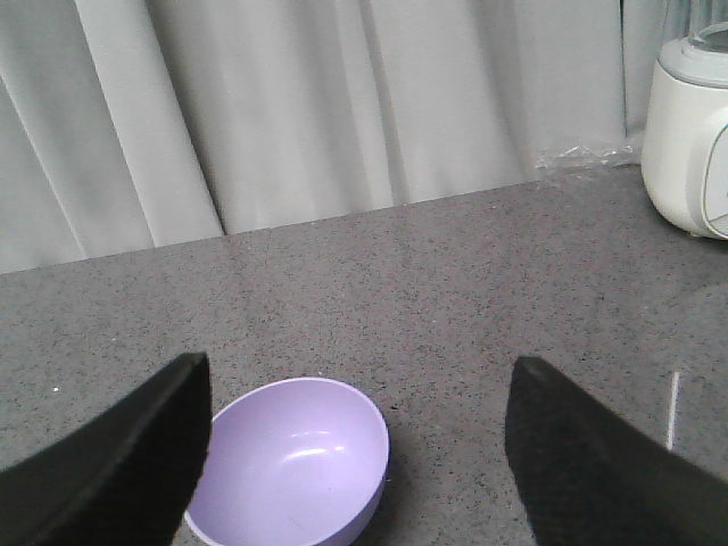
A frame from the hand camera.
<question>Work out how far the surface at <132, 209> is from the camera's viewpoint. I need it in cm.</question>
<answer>It's about 75.3 centimeters away.</answer>
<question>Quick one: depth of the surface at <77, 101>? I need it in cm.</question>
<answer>About 68.1 centimeters.</answer>
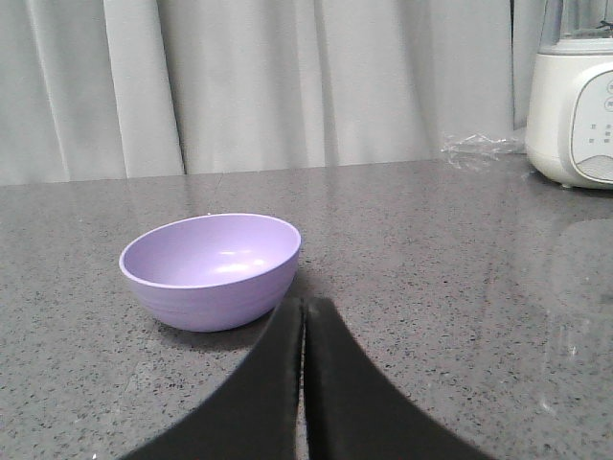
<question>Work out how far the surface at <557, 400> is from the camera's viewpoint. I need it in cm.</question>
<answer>It's about 27.2 centimeters away.</answer>
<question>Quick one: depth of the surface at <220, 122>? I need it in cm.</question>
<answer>About 78.3 centimeters.</answer>
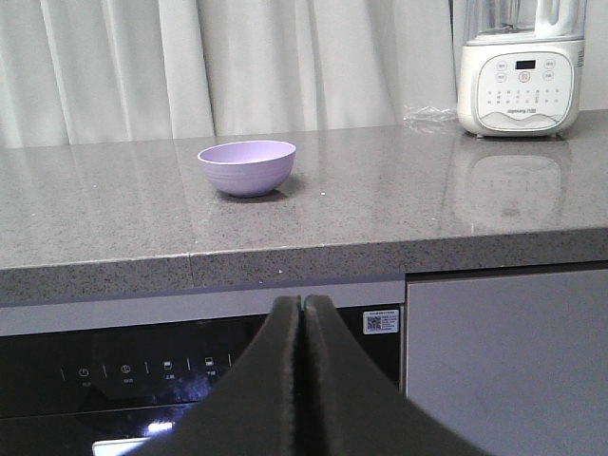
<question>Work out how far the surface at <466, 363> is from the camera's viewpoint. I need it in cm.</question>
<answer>It's about 55.8 centimeters away.</answer>
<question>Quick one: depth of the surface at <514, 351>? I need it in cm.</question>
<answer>About 55.4 centimeters.</answer>
